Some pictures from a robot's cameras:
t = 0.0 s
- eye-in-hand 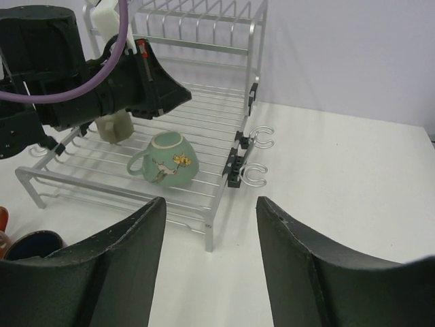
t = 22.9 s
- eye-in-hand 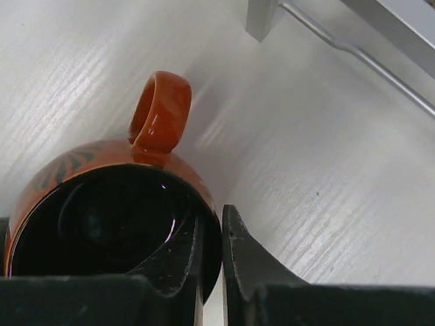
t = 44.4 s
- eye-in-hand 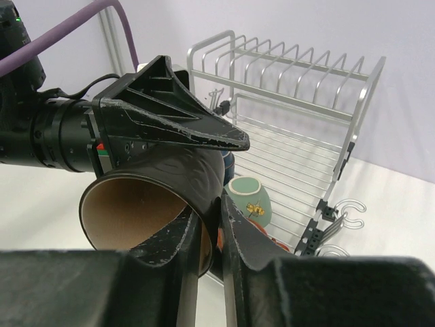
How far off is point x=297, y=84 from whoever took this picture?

48.0 cm

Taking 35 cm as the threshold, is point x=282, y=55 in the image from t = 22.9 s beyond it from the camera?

no

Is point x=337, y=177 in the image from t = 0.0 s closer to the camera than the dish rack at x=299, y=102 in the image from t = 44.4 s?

no

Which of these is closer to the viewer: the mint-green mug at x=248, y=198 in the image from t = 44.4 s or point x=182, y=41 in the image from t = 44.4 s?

the mint-green mug at x=248, y=198 in the image from t = 44.4 s

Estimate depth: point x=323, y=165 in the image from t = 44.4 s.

59.0 cm

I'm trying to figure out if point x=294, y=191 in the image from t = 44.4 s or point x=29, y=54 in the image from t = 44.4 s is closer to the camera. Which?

point x=29, y=54 in the image from t = 44.4 s

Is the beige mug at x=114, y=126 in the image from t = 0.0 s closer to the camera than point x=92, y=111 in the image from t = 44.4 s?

no

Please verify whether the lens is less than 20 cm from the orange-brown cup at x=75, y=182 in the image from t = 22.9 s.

yes

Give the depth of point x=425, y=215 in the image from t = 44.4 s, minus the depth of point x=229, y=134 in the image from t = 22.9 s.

30.8 cm

